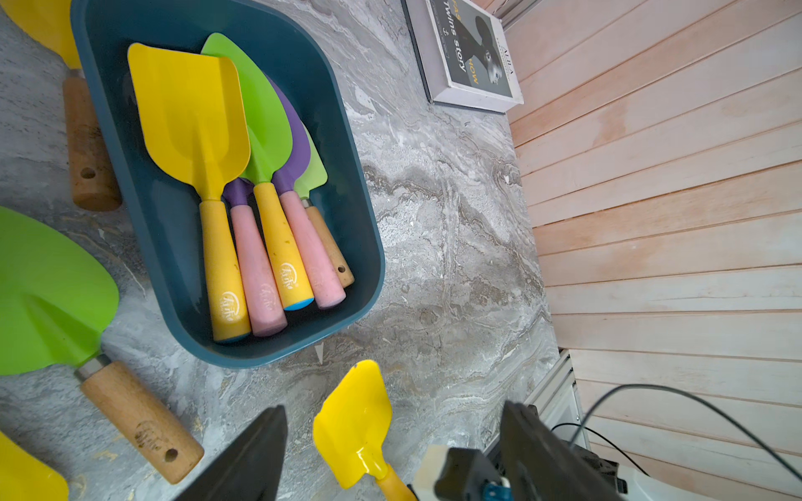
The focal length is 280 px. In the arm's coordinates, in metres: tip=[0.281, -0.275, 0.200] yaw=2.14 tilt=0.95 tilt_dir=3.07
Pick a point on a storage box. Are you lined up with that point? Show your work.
Storage box: pixel (364, 243)
Going straight down, the gripper lands at: (250, 365)
Error right in the picture ≈ 0.076 m
Error up in the picture ≈ 0.100 m
Picture right, in the arm's axes = (cos(yaw), sin(yaw)) = (cos(2.14), sin(2.14)) = (-0.539, 0.842)
Picture up, in the arm's axes = (-sin(yaw), cos(yaw)) = (-0.842, -0.539)
Move = error right × picture right + error up × picture up = 0.076 × (-0.539, 0.842) + 0.100 × (-0.842, -0.539) = (-0.125, 0.010) m
Goal = tip + move = (0.281, -0.275) + (-0.125, 0.010) = (0.156, -0.265) m
Length of the move = √((-0.125)² + 0.010²) = 0.125 m
Lined up (within 0.02 m)? 0.125 ≥ 0.02, so no
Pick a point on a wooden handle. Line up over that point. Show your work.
Wooden handle: pixel (88, 143)
Going straight down, the gripper lands at: (250, 365)
Error right in the picture ≈ -0.113 m
Error up in the picture ≈ 0.133 m
Picture right, in the arm's axes = (cos(yaw), sin(yaw)) = (cos(2.14), sin(2.14)) = (-0.539, 0.842)
Picture up, in the arm's axes = (-sin(yaw), cos(yaw)) = (-0.842, -0.539)
Move = error right × picture right + error up × picture up = -0.113 × (-0.539, 0.842) + 0.133 × (-0.842, -0.539) = (-0.051, -0.167) m
Goal = tip + move = (0.281, -0.275) + (-0.051, -0.167) = (0.230, -0.442) m
Length of the move = √((-0.051)² + (-0.167)²) = 0.175 m
Lined up to begin with (within 0.02 m)? 0.175 ≥ 0.02, so no
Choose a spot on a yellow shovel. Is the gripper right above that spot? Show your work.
Yellow shovel: pixel (354, 421)
Going straight down, the gripper lands at: (250, 365)
Error right in the picture ≈ 0.074 m
Error up in the picture ≈ -0.044 m
Picture right, in the arm's axes = (cos(yaw), sin(yaw)) = (cos(2.14), sin(2.14)) = (-0.539, 0.842)
Picture up, in the arm's axes = (-sin(yaw), cos(yaw)) = (-0.842, -0.539)
Move = error right × picture right + error up × picture up = 0.074 × (-0.539, 0.842) + (-0.044) × (-0.842, -0.539) = (-0.003, 0.086) m
Goal = tip + move = (0.281, -0.275) + (-0.003, 0.086) = (0.278, -0.189) m
Length of the move = √((-0.003)² + 0.086²) = 0.086 m
Lined up (within 0.02 m)? 0.086 ≥ 0.02, so no
